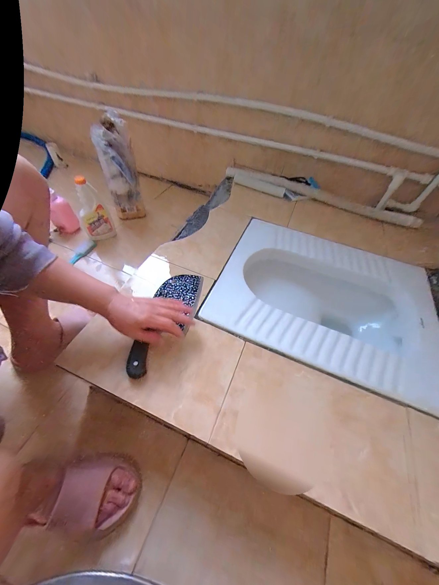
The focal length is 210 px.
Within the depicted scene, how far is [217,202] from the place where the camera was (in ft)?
2.492

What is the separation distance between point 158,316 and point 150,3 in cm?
84.6

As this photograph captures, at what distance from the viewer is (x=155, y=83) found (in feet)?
2.437

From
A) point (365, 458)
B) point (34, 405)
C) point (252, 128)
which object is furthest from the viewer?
point (252, 128)

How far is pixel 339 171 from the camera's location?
0.792 meters

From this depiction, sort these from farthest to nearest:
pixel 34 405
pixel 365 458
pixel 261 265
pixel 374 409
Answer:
pixel 261 265 > pixel 34 405 > pixel 374 409 > pixel 365 458

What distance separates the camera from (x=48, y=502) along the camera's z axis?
0.337 m

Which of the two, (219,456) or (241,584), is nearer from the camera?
(241,584)

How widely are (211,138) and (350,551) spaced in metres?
1.236

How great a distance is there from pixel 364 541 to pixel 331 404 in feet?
0.878

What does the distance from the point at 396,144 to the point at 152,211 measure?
3.090ft

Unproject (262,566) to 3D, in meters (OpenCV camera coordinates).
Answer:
(0.071, 0.453, 0.349)

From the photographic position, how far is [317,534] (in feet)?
1.263

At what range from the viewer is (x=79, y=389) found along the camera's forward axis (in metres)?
0.500

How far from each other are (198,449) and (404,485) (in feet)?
1.173

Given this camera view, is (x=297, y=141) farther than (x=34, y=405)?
Yes

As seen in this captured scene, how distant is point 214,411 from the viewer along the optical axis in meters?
0.347

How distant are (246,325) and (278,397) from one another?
0.145 meters

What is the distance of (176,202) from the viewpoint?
106.0 centimetres

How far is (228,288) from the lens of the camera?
502mm

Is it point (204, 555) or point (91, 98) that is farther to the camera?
point (91, 98)

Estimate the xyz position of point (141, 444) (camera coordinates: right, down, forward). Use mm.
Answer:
(-170, 333, 461)

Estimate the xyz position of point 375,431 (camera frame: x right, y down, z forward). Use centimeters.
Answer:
(25.8, 23.0, 34.9)
